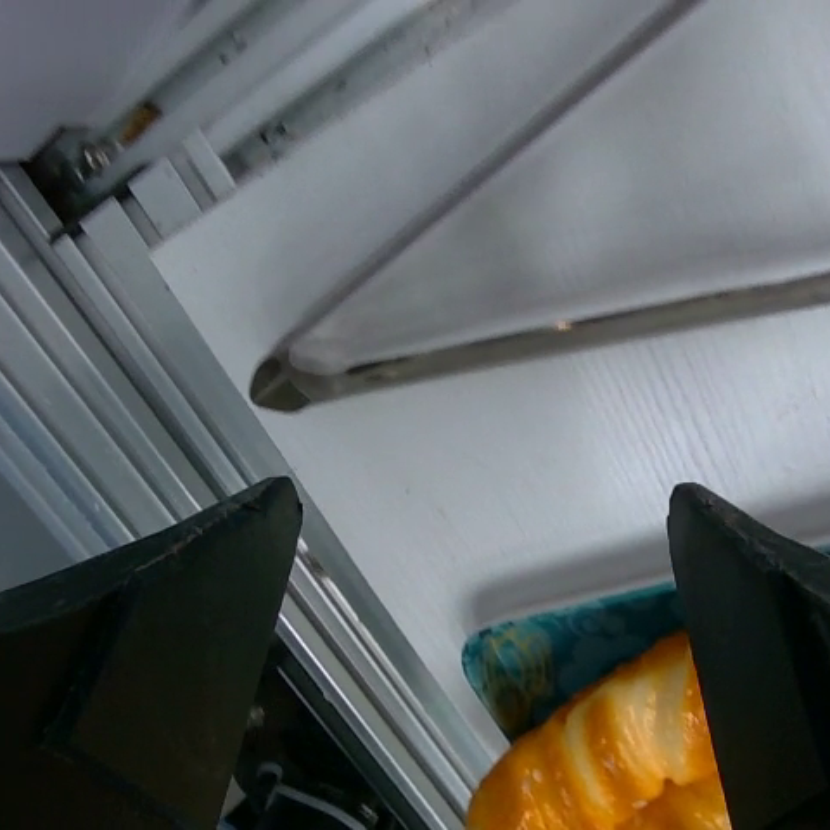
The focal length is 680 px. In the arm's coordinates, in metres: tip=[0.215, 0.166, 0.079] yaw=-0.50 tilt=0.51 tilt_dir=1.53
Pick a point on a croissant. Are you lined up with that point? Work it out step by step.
Croissant: pixel (623, 759)
Going straight down, the gripper lands at: (541, 385)
Error right in the picture ≈ 0.036 m
Error up in the picture ≈ -0.104 m
Picture right, in the arm's axes = (cos(yaw), sin(yaw)) = (cos(-0.50), sin(-0.50)) = (0.878, -0.479)
Picture up, in the arm's axes = (-sin(yaw), cos(yaw)) = (0.479, 0.878)
Move = error right × picture right + error up × picture up = 0.036 × (0.878, -0.479) + (-0.104) × (0.479, 0.878) = (-0.018, -0.109) m
Goal = tip + move = (0.215, 0.166) + (-0.018, -0.109) = (0.197, 0.057) m
Length of the move = √((-0.018)² + (-0.109)²) = 0.110 m
Lined up (within 0.02 m)? 0.110 ≥ 0.02, so no
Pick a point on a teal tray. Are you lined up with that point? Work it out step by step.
Teal tray: pixel (526, 664)
Going straight down, the gripper lands at: (541, 385)
Error right in the picture ≈ -0.004 m
Error up in the picture ≈ -0.116 m
Picture right, in the arm's axes = (cos(yaw), sin(yaw)) = (cos(-0.50), sin(-0.50)) = (0.878, -0.479)
Picture up, in the arm's axes = (-sin(yaw), cos(yaw)) = (0.479, 0.878)
Move = error right × picture right + error up × picture up = -0.004 × (0.878, -0.479) + (-0.116) × (0.479, 0.878) = (-0.059, -0.100) m
Goal = tip + move = (0.215, 0.166) + (-0.059, -0.100) = (0.156, 0.066) m
Length of the move = √((-0.059)² + (-0.100)²) = 0.116 m
Lined up (within 0.02 m)? 0.116 ≥ 0.02, so no
